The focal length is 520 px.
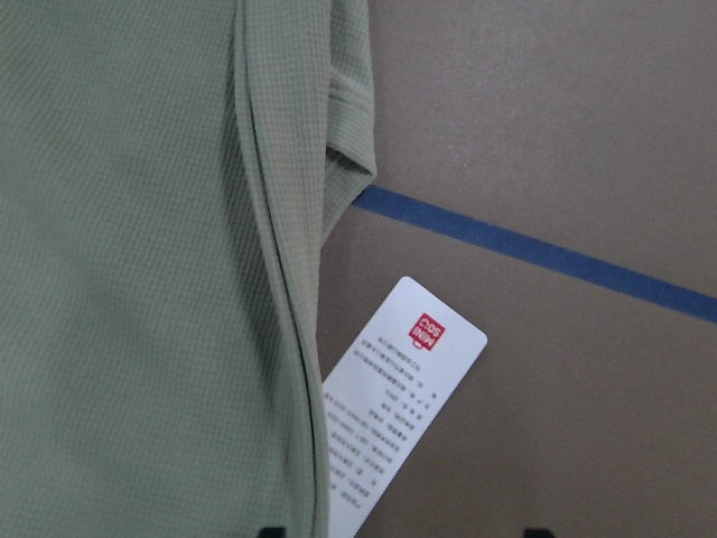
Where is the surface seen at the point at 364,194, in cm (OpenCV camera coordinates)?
(0.2, -2.7, 19.4)

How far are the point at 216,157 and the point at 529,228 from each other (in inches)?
4.74

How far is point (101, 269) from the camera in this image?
17.5 centimetres

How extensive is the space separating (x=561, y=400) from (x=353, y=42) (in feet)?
0.52

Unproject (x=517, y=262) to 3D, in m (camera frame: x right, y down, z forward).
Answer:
(0.060, -0.002, 0.199)

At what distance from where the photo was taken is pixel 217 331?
0.18 meters

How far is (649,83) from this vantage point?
0.22 metres

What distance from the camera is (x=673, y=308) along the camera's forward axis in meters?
0.21

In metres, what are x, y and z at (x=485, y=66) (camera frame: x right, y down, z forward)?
(0.050, -0.080, 0.207)

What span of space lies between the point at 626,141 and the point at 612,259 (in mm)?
50

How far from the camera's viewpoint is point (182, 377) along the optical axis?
0.581 feet

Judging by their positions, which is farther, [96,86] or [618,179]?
[618,179]

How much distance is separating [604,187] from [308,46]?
5.06 inches

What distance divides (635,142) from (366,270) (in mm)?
126

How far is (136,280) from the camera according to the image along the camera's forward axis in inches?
6.93

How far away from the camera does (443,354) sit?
0.19 metres

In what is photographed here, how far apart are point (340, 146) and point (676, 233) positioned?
5.58 inches

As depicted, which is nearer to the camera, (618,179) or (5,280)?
(5,280)

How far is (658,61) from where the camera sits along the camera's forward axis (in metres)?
0.22

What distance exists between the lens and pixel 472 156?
0.20m
